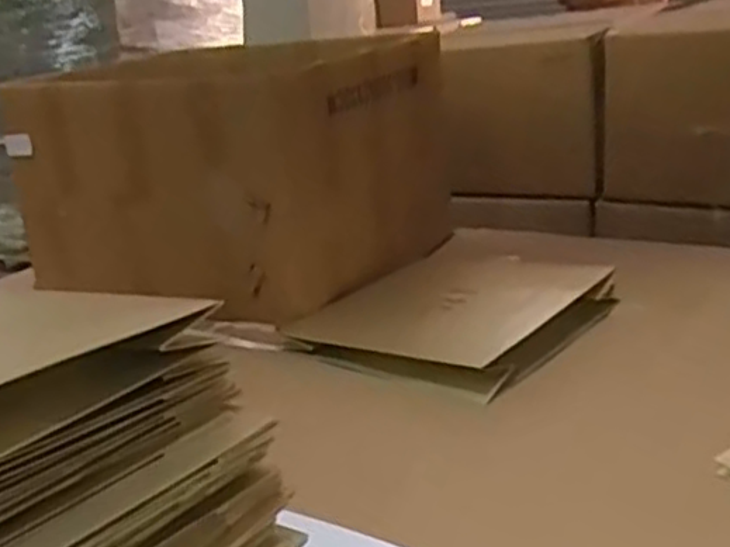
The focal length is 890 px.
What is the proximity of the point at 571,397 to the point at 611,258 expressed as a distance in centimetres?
42.7

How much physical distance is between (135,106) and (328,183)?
0.280m

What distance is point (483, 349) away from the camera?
932 mm

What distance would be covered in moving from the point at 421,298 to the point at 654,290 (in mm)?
303

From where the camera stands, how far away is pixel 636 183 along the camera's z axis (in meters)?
1.513

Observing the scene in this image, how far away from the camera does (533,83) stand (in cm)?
167.4

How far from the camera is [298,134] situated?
3.533 feet

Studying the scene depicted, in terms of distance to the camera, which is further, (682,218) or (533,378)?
(682,218)

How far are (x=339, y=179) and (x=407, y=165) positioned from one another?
6.60 inches

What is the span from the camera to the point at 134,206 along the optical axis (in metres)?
1.275

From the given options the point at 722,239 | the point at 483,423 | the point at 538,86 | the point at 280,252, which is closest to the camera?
the point at 483,423

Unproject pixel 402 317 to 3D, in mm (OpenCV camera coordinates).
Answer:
(43, 51, 1040)

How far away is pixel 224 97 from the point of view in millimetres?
1116

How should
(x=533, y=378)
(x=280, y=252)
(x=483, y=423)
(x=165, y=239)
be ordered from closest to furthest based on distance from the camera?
(x=483, y=423) → (x=533, y=378) → (x=280, y=252) → (x=165, y=239)

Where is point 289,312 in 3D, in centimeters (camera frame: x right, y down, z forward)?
(-10.0, 5.2, 116.8)

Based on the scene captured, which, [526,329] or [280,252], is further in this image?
[280,252]

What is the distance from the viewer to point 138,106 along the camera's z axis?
1167 millimetres

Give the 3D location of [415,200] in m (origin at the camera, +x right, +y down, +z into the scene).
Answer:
(0.074, -0.109, 1.336)

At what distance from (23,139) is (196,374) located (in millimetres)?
913

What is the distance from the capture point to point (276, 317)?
1.161 meters

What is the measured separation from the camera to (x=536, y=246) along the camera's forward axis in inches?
53.72

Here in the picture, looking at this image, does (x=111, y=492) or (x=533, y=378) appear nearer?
(x=111, y=492)

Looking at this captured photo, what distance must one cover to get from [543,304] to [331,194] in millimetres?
310
